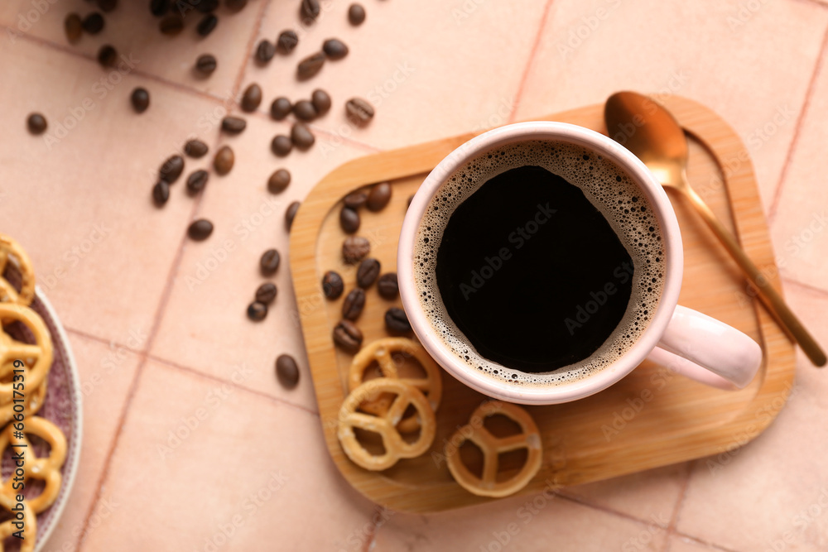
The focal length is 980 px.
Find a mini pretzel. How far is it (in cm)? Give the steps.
Position in the image: (384, 424)
Edge pixels: (337, 436), (432, 410)
Size in the image = sqrt((432 - 337)**2 + (436 - 410)**2) = 98 px
Physical size ~ 3.7 cm
Depth = focal length * physical size / size in the image = 980 * 3.7 / 98 = 37.0 cm
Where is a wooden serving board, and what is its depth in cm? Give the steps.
Position in the image: (584, 423)
Edge pixels: (303, 328), (791, 344)
Size in the image = sqrt((791 - 303)**2 + (344 - 328)**2) = 488 px
Physical size ~ 18.6 cm
Depth = focal length * physical size / size in the image = 980 * 18.6 / 488 = 37.4 cm
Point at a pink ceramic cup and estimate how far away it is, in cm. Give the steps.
Position in the image: (665, 328)
Edge pixels: (414, 196), (754, 375)
Size in the image = sqrt((754 - 414)**2 + (375 - 196)**2) = 384 px
Physical size ~ 11.6 cm
Depth = focal length * physical size / size in the image = 980 * 11.6 / 384 = 29.6 cm
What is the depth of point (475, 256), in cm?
31.9
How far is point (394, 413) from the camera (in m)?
0.373
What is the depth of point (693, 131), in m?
0.371
